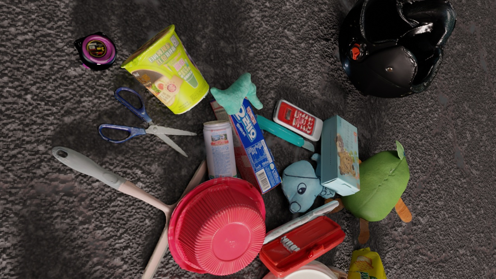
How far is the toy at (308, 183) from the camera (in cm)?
78.5
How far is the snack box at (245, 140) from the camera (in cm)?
70.4
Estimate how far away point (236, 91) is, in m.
0.642
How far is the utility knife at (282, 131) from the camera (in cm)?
78.4
